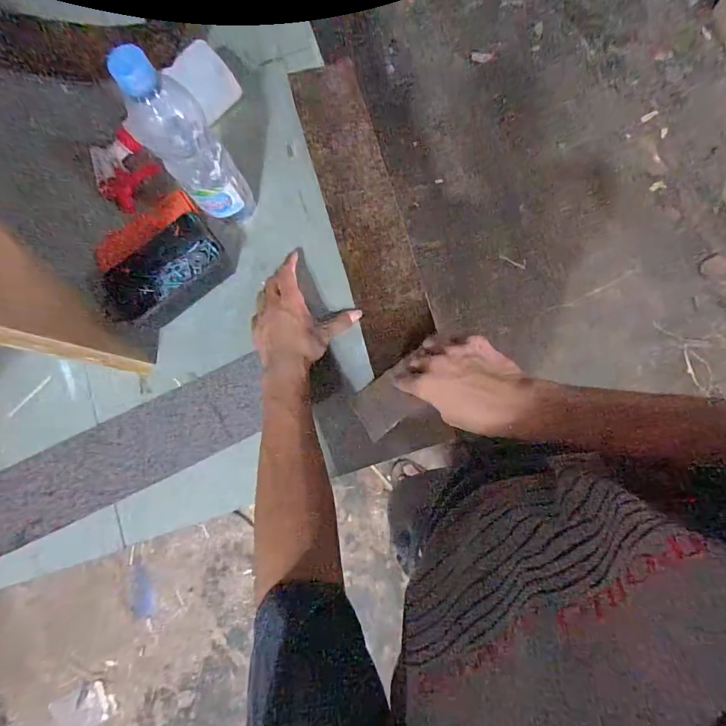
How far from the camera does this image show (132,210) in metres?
0.589

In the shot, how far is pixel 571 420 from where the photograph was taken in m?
0.360

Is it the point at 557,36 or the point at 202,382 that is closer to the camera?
the point at 202,382

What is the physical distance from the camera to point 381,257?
564 millimetres

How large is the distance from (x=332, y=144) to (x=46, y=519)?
61.2cm

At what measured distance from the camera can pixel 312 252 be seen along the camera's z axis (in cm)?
58.3

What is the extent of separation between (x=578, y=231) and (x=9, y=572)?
157.9cm

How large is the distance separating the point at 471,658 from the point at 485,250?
1.347 m

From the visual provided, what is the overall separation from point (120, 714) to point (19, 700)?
1.054 ft

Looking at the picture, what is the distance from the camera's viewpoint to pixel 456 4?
1599mm

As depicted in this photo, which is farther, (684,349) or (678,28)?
(678,28)

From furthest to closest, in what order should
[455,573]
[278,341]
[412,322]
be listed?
[412,322] → [278,341] → [455,573]

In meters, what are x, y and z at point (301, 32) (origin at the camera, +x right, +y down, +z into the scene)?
(-0.090, -0.483, 0.633)

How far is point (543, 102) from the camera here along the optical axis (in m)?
1.525

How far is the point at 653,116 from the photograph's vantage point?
1.435m

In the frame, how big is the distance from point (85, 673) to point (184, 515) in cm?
91.3

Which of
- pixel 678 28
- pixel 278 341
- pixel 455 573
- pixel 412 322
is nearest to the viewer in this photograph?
pixel 455 573

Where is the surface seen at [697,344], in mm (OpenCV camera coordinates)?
(1046, -57, 1353)

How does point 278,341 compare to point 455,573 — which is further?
point 278,341

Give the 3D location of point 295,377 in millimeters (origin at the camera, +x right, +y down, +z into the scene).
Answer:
(-70, 15, 446)

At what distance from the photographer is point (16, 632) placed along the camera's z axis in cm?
127.9

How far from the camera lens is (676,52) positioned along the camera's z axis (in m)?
1.521

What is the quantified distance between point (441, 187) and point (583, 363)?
2.464 feet
